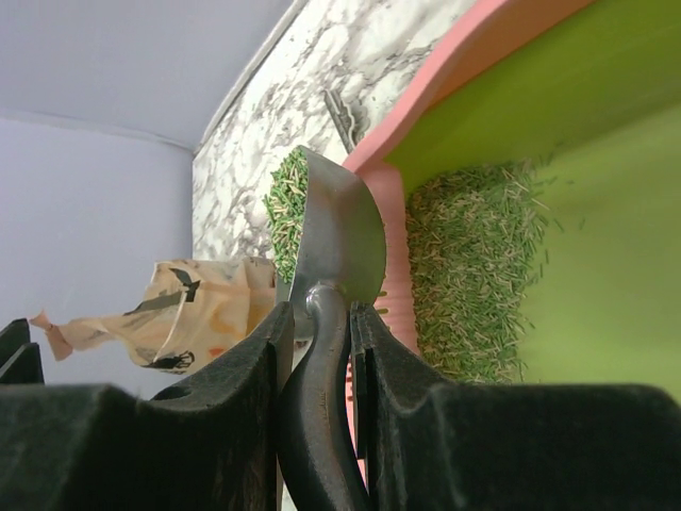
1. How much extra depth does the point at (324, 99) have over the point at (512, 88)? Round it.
About 30 centimetres
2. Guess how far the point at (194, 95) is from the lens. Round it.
About 85 centimetres
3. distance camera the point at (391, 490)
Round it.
About 7 centimetres
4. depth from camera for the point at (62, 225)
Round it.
About 84 centimetres
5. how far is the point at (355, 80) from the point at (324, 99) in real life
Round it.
About 6 centimetres
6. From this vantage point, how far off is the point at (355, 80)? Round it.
About 49 centimetres
